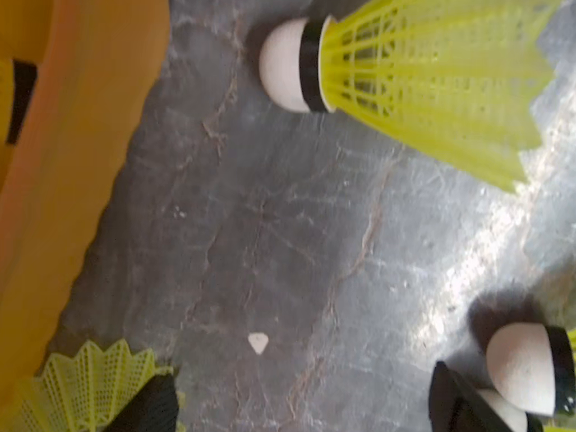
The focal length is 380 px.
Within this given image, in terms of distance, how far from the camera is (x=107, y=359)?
17.3cm

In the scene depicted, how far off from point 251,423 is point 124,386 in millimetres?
58

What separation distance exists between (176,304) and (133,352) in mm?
31

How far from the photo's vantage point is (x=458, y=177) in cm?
13.2

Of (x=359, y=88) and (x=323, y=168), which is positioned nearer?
(x=359, y=88)

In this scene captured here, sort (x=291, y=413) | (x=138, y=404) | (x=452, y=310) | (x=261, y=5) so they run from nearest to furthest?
(x=138, y=404)
(x=261, y=5)
(x=452, y=310)
(x=291, y=413)

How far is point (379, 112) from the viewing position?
0.332 feet

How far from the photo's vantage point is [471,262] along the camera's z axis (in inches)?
5.51

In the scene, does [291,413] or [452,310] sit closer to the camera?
[452,310]

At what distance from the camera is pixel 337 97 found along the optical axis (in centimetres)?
10.7

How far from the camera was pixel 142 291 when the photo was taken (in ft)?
0.543

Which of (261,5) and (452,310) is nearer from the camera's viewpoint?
(261,5)

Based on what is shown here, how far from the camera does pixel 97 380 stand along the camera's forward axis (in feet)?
0.572

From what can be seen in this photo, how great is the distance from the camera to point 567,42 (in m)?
0.115

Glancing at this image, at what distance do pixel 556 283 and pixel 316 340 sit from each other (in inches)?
3.65

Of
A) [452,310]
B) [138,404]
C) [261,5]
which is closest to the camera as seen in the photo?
[138,404]

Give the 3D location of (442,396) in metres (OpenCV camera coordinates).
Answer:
(0.037, 0.039, 0.091)

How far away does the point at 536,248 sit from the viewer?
0.135 meters

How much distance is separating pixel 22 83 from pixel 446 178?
0.141 m

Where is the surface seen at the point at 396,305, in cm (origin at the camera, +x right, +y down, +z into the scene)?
(4.3, 3.2, 14.9)

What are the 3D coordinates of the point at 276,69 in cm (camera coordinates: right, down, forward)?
(-0.3, -4.1, 11.0)

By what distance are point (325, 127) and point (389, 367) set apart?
94 mm

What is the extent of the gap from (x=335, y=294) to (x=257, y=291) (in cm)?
3.1
